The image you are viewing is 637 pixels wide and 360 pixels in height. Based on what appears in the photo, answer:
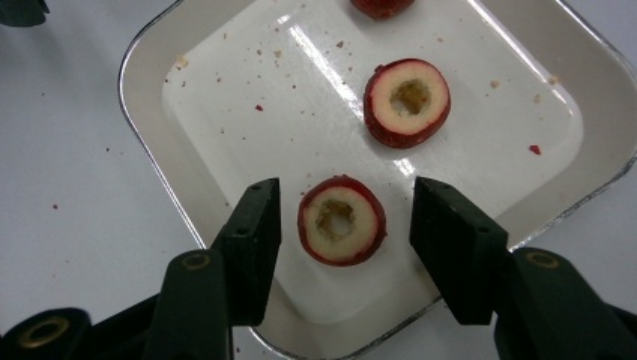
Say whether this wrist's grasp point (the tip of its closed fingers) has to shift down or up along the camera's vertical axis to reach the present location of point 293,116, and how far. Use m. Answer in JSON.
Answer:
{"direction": "up", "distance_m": 0.033}

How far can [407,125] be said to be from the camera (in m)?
0.108

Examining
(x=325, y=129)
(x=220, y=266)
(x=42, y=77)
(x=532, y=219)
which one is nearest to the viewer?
(x=220, y=266)

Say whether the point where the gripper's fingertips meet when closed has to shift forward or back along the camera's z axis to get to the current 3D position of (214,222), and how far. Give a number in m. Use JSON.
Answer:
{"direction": "forward", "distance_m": 0.019}

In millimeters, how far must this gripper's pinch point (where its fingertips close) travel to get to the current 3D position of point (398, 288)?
40

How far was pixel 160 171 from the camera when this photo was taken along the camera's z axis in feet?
0.409

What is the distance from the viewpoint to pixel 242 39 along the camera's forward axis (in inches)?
5.68

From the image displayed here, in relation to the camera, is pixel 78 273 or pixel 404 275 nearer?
pixel 404 275

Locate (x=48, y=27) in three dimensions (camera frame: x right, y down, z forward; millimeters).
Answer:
(-138, -78, 167)

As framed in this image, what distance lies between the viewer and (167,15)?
13.3 cm

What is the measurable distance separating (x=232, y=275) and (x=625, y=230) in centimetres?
13.3

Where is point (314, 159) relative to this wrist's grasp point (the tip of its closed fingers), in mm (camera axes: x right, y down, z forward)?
(-10, -15, 19)

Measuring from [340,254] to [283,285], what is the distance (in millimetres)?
34

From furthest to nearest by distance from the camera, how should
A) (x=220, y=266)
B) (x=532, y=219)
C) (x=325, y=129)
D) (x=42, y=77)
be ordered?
(x=42, y=77) → (x=325, y=129) → (x=532, y=219) → (x=220, y=266)

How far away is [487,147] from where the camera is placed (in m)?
0.121

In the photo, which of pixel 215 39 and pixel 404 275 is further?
pixel 215 39

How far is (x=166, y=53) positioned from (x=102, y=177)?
64 millimetres

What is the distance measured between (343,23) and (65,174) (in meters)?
0.146

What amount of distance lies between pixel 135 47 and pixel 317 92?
3.03 inches

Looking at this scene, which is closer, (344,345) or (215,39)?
(344,345)

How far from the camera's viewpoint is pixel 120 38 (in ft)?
0.520

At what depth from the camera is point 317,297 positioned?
124 millimetres

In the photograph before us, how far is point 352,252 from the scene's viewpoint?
105mm

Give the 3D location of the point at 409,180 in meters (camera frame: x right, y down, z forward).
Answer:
(0.035, 0.000, 0.124)

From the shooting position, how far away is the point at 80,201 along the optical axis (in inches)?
5.90

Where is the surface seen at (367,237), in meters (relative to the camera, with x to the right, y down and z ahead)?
(0.016, 0.019, 0.105)

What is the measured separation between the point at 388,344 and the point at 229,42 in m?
0.141
